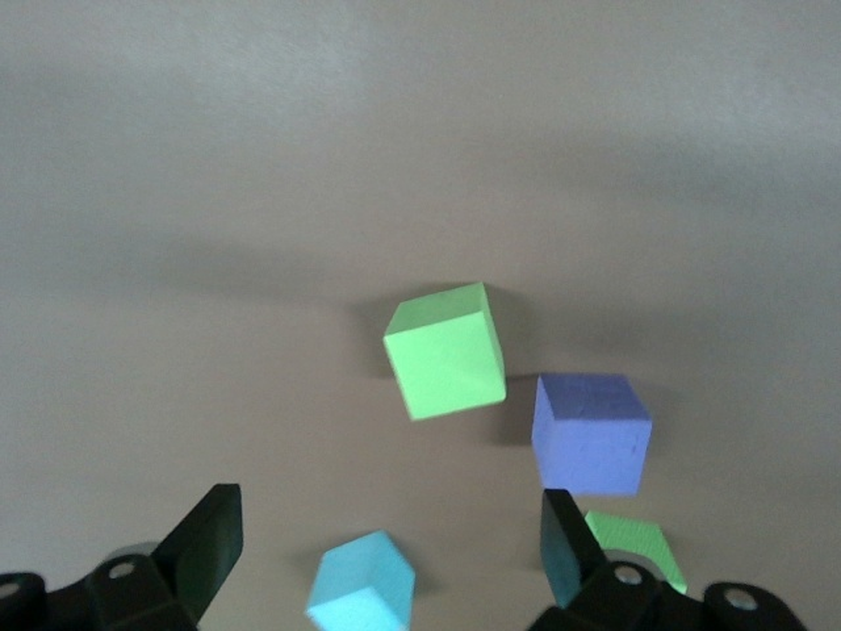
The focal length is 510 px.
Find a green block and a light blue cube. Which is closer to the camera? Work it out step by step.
Green block: at (442, 345), depth ~ 30.6 cm
Light blue cube: at (363, 588), depth ~ 39.6 cm
Compare the depths: 30.6 < 39.6
Answer: green block
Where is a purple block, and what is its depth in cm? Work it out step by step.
Position in the image: (591, 430)
Opposite edges: (590, 493), (593, 374)
Size in pixels = sqrt((593 - 590)**2 + (493 - 374)**2) = 119 px
Physical size ~ 8.2 cm
Distance from the camera = focal length * physical size / size in pixels = 510 * 8.2 / 119 = 35.1 cm
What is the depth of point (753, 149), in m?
0.307
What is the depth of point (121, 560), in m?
0.106
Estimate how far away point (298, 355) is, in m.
0.382
